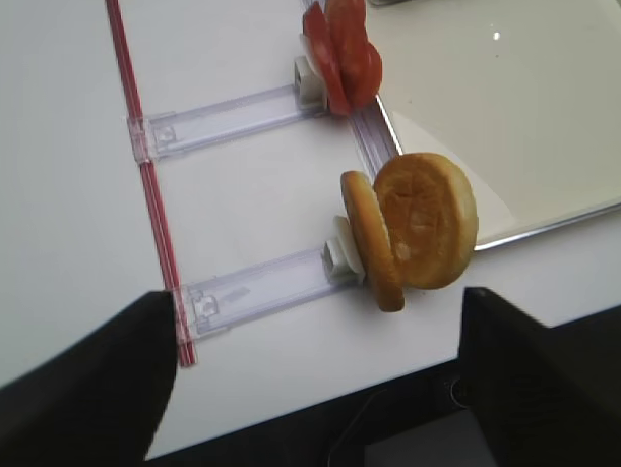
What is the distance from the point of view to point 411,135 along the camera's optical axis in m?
0.390

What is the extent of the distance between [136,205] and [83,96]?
0.108 m

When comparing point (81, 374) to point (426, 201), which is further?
point (426, 201)

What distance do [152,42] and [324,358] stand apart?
296 millimetres

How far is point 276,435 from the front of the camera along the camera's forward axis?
1.134 ft

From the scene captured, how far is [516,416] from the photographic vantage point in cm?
9.2

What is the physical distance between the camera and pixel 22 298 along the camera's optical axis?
35.5 cm

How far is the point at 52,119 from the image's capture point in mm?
397

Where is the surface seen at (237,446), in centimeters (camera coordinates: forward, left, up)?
(33.3, 4.7, -13.8)

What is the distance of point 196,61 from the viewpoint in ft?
1.357

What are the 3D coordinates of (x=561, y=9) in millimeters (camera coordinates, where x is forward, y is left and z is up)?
(426, -218, 195)

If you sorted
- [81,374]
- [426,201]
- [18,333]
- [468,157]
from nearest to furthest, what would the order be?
[81,374] < [426,201] < [18,333] < [468,157]

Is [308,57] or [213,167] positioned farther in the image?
[213,167]

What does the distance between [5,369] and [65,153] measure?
0.161 m

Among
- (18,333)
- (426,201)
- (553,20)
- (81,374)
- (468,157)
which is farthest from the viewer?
(553,20)

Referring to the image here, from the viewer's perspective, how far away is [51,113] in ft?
1.309

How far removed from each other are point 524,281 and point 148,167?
0.955ft

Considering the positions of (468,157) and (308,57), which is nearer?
(308,57)

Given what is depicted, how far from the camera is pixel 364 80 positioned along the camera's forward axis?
35.2 cm

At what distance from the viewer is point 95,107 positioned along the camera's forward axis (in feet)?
1.314

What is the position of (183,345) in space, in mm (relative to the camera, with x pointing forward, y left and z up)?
(344, 86, -76)

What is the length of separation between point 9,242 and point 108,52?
0.567ft

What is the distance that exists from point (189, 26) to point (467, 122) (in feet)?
0.813
